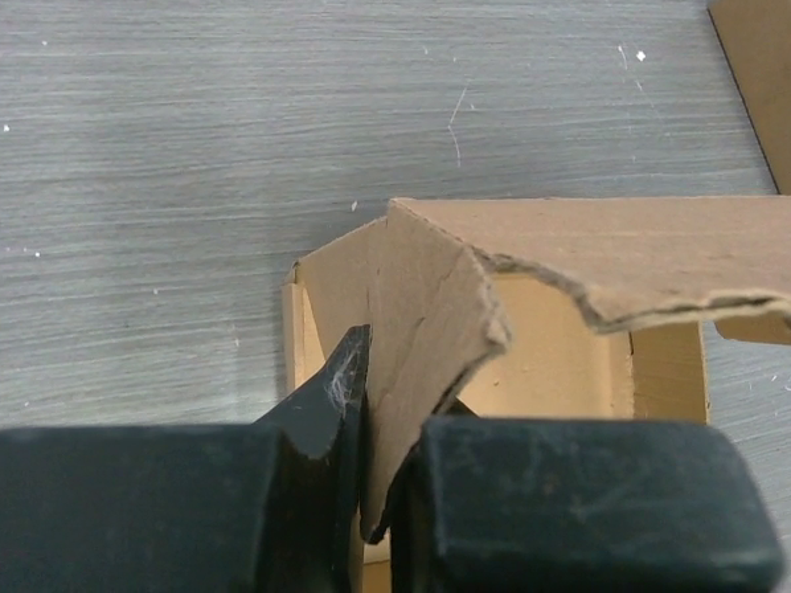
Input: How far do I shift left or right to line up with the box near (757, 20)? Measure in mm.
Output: right by 286 millimetres
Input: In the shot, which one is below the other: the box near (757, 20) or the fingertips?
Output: the fingertips
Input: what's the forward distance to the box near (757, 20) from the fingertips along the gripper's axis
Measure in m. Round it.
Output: 0.32 metres
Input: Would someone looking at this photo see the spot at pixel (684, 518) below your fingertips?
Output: yes
